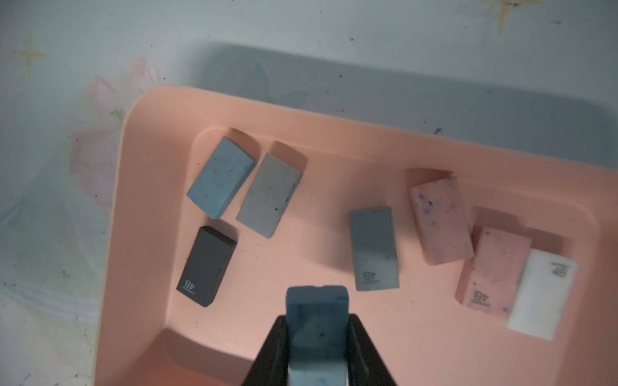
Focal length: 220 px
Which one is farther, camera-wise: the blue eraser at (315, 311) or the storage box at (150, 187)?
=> My answer is the storage box.
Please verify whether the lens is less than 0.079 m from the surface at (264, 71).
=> No.
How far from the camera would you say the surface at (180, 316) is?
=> Around 0.162 m.
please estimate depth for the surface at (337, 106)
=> Approximately 0.140 m.
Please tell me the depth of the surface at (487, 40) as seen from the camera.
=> 0.128 m or so.
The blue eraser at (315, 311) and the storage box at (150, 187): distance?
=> 0.119 m
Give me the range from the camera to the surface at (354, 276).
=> The surface at (354, 276) sits about 0.143 m away.
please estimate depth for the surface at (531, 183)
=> About 0.119 m.
